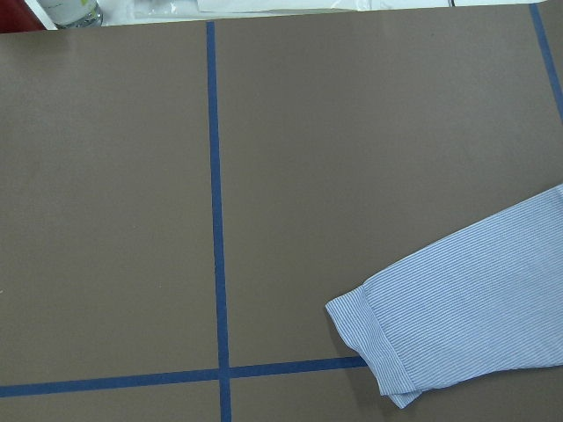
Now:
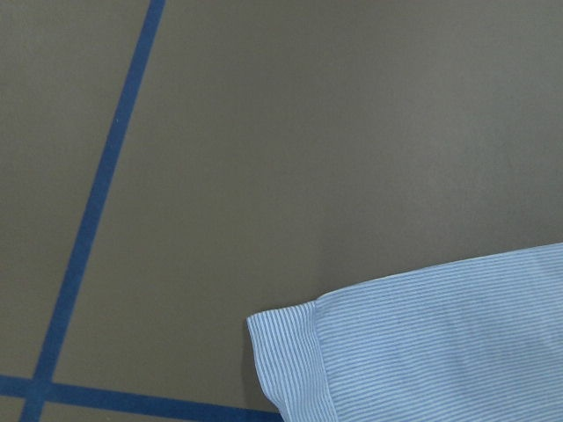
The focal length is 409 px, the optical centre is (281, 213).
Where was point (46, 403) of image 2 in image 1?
[230, 379]
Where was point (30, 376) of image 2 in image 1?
[217, 367]
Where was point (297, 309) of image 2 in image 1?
[353, 292]
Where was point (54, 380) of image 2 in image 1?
[230, 366]
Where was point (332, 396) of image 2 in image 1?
[388, 338]
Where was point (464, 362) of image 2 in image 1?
[467, 298]
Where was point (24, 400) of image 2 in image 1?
[218, 380]
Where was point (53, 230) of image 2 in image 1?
[202, 285]
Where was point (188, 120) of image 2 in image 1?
[256, 198]
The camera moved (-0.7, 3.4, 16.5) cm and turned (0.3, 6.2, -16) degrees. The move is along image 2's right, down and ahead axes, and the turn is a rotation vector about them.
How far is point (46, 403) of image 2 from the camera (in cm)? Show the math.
Match in image 1: (230, 379)
Lens distortion: small
Without the rotation = (230, 379) rotated by (-0.3, -6.2, 16) degrees = (139, 358)
Parallax in x = 139 - 46 = 93 px
Pixels from centre = 139 - 281 = -142 px
Depth = (focal length * move right - pixels from centre * move ahead) / parallax = (409 * (-0.7) - (-142) * 16.5) / 93 = (-286.3 - (-2343)) / 93 = 2056.7 / 93 = 22.1 cm
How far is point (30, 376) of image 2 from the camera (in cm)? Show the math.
Match in image 1: (217, 367)
Lens distortion: small
Without the rotation = (217, 367) rotated by (-0.3, -6.2, 16) degrees = (129, 343)
Parallax in x = 129 - 30 = 99 px
Pixels from centre = 129 - 281 = -152 px
Depth = (focal length * move right - pixels from centre * move ahead) / parallax = (409 * (-0.7) - (-152) * 16.5) / 99 = (-286.3 - (-2508)) / 99 = 2221.7 / 99 = 22.4 cm
